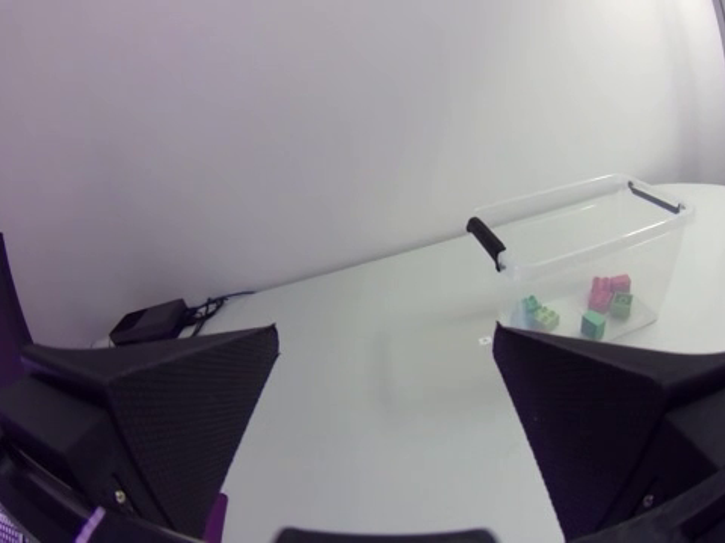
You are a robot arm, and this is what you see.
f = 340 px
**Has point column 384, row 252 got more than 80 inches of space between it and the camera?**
Nope.

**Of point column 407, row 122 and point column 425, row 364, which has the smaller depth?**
Point column 425, row 364.

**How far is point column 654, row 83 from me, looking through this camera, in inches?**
Roughly 23.8 inches.

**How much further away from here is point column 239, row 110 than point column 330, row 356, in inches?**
Roughly 4.0 inches.

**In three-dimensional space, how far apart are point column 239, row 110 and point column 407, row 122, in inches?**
Roughly 14.6 inches.

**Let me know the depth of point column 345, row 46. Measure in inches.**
Roughly 23.6 inches.

